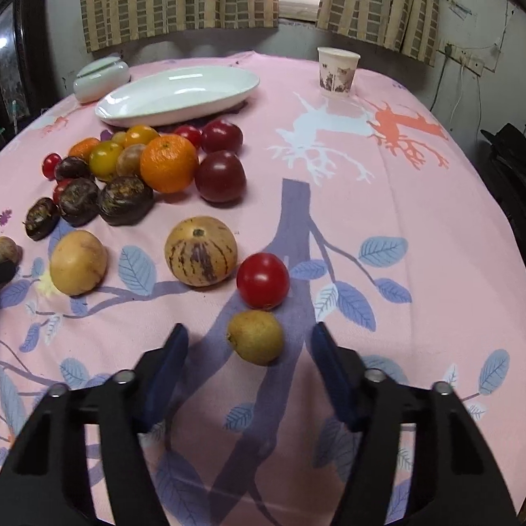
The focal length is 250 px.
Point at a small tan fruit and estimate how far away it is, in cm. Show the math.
Position in the image: (255, 333)
Opposite edges: (240, 312), (272, 360)
Apparent size = √((272 - 240)² + (360 - 312)²) = 58 px
Actual size ≈ 2.8 cm
Distance = focal length × actual size / apparent size = 250 × 2.8 / 58 = 12.1 cm
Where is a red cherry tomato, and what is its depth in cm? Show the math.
Position in the image: (261, 276)
Opposite edges: (236, 281), (289, 281)
Apparent size = 289 - 236 = 53 px
Actual size ≈ 2.9 cm
Distance = focal length × actual size / apparent size = 250 × 2.9 / 53 = 13.7 cm
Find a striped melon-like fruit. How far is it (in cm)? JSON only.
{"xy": [201, 253], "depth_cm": 12.7}
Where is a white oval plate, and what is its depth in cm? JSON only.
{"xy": [183, 94], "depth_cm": 33.1}
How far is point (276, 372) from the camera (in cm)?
12.3
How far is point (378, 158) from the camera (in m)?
0.22
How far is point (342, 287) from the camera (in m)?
0.15
